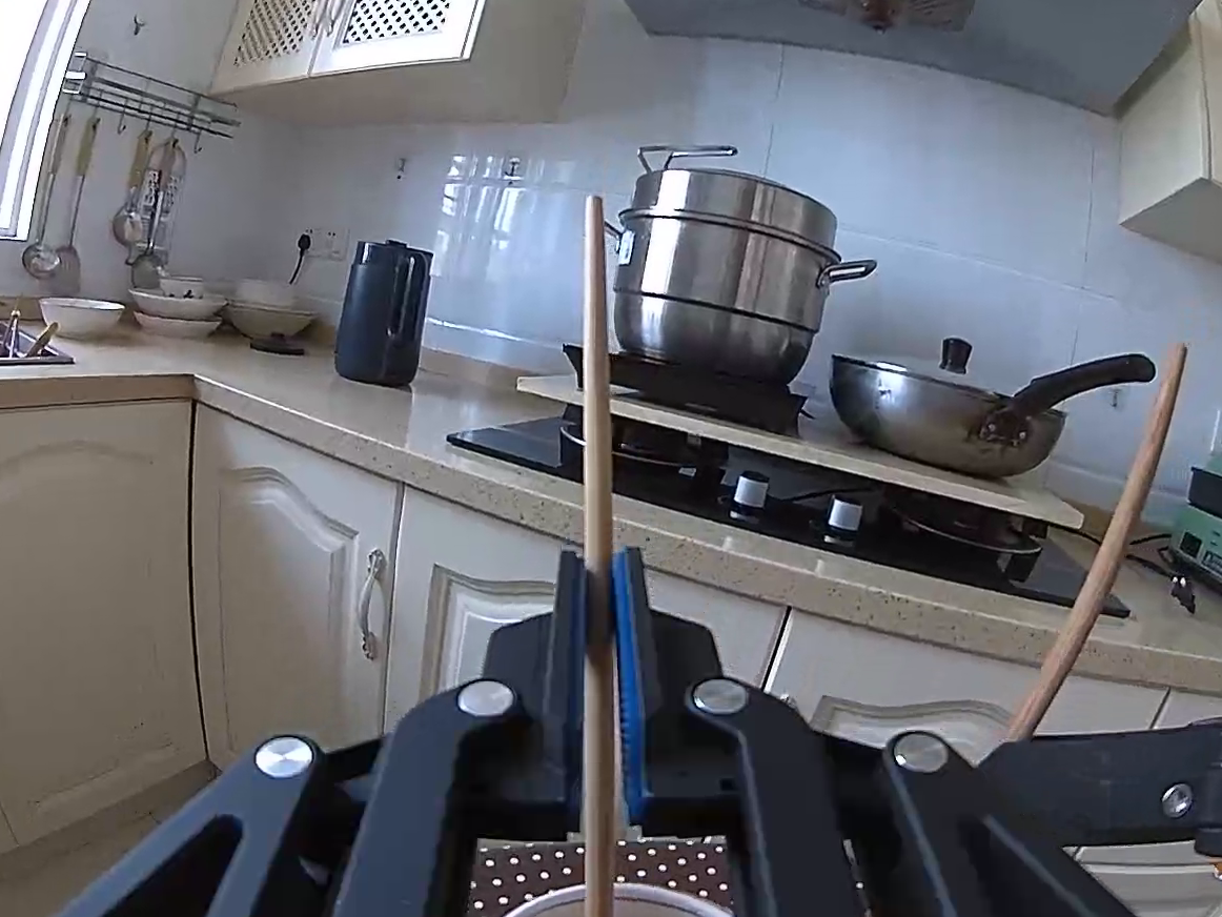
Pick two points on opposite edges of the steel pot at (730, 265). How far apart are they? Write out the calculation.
Physical size ~ 23.0 cm
Opposite edges: (713, 370), (764, 179)
Apparent size = sqrt((764 - 713)**2 + (370 - 179)**2) = 198 px
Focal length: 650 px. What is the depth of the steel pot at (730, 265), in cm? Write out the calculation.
Depth = focal length * physical size / apparent size = 650 * 23.0 / 198 = 75.5 cm
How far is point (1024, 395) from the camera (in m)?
0.55
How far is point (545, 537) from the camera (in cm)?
60.5
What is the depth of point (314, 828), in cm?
5.7
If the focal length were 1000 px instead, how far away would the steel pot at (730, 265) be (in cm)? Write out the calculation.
Depth = focal length * physical size / apparent size = 1000 * 23.0 / 198 = 116.2 cm
